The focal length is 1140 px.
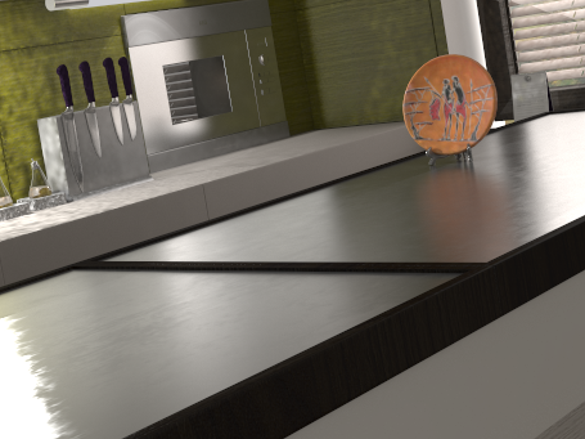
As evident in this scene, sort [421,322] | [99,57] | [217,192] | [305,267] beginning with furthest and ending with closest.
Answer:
[99,57], [217,192], [305,267], [421,322]

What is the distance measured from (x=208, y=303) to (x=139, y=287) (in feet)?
0.57

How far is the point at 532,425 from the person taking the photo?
4.12 ft

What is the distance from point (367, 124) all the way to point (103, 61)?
1.10m

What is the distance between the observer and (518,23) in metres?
3.62

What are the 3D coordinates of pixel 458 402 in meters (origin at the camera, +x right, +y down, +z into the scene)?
(0.16, 0.18, 1.14)

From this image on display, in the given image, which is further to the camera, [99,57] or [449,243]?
[99,57]

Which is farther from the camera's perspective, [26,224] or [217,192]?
[217,192]

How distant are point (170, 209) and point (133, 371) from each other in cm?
175

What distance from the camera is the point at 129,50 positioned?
3258mm

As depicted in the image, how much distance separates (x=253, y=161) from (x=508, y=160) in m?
1.26

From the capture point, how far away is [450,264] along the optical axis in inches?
48.5

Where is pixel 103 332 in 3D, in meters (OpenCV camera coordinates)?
(-0.19, 0.12, 1.17)

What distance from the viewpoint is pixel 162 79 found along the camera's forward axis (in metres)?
3.36

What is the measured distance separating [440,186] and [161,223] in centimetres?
104

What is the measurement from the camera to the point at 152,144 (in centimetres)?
332

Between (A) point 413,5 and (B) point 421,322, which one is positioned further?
(A) point 413,5

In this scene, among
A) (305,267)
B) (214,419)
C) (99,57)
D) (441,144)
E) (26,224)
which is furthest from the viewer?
(99,57)

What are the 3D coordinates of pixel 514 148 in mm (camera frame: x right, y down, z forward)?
(408, -132, 2165)

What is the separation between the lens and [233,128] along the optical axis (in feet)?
11.8

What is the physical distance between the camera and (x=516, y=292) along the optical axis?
4.03ft

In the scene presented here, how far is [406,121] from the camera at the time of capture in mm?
2142

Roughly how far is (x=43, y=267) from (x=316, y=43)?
1.70 meters
